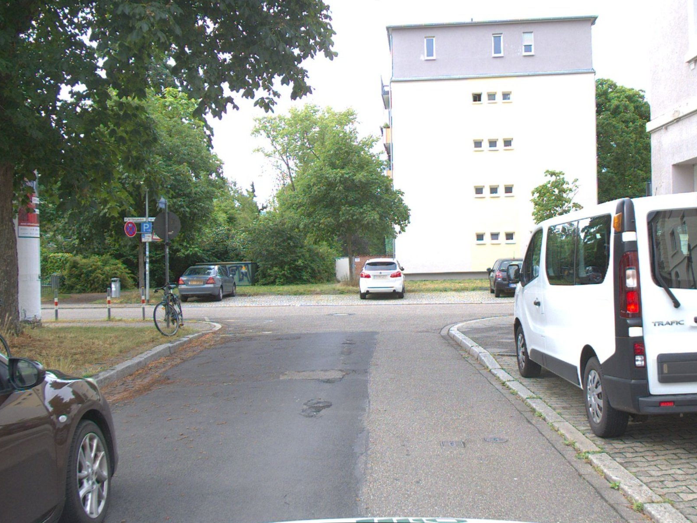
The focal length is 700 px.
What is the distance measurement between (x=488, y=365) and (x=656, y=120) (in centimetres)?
732

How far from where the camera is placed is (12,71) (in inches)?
440

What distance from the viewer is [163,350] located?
12.7 meters

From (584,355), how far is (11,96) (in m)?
9.60

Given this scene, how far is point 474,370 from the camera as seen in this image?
10.1 metres

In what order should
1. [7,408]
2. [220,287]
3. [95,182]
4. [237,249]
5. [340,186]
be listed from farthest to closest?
[237,249], [340,186], [220,287], [95,182], [7,408]

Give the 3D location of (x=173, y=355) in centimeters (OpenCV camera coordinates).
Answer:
(-321, 164, 1305)

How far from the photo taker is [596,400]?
6161 mm

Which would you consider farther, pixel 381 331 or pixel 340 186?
pixel 340 186

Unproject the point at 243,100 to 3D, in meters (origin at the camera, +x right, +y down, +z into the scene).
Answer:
(-1.65, -2.41, 11.12)

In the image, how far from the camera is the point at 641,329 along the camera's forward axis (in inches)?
206

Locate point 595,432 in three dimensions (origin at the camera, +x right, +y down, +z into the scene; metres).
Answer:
(2.24, 1.48, 6.32)

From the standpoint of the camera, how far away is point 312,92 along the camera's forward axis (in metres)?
11.8

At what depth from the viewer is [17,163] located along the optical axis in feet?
38.2

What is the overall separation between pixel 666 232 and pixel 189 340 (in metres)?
11.3

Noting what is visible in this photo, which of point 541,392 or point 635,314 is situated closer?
point 635,314

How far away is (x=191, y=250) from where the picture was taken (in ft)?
134

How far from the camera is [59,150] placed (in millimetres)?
12002

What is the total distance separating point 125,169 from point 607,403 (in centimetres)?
1052

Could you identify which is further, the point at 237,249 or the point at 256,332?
the point at 237,249

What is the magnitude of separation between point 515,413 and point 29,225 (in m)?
12.6

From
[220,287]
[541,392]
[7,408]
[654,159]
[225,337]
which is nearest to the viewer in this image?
[7,408]

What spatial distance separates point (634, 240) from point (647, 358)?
86 cm
